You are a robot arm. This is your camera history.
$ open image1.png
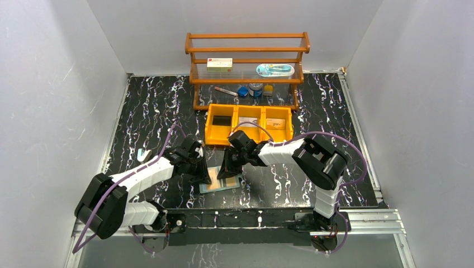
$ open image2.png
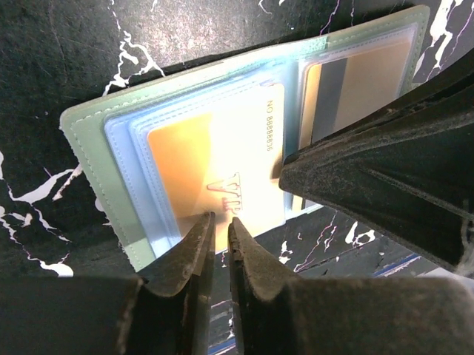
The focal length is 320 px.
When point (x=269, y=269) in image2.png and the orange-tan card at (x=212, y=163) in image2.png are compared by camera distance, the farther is the orange-tan card at (x=212, y=163) in image2.png.
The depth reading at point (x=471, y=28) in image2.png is 6.8 inches.
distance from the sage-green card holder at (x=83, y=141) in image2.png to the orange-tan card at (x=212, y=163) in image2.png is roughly 2.0 inches
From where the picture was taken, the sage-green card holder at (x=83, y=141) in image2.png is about 4.3 inches away.
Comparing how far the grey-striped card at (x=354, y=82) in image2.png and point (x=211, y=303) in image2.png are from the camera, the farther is point (x=211, y=303) in image2.png.
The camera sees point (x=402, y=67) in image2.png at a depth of 6.3 inches.
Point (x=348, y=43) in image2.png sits 5.3 inches from the camera.
